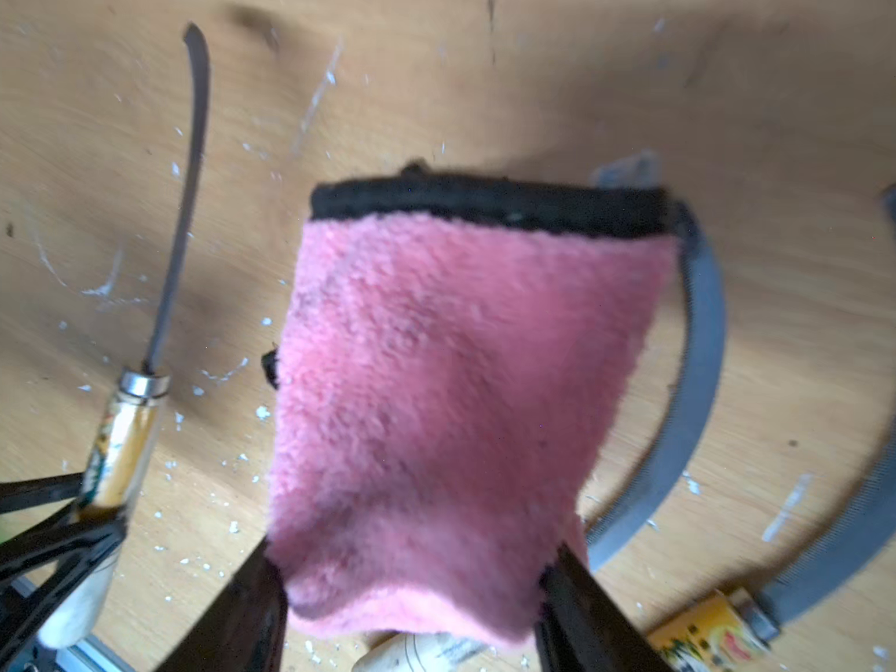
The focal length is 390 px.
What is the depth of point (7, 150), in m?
0.293
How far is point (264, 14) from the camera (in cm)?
21.6
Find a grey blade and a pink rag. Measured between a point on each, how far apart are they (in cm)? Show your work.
Grey blade: pixel (663, 465), depth ≈ 17.2 cm
Pink rag: pixel (458, 349), depth ≈ 7.5 cm
Gap in the image plane ≈ 11.9 cm
Depth gap = 17.2 − 7.5 = 9.7 cm
Straight-line distance = √(gap in the image plane² + depth gap²) = √(11.9² + 9.7²) = 15.4 cm
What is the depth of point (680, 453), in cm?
17.0
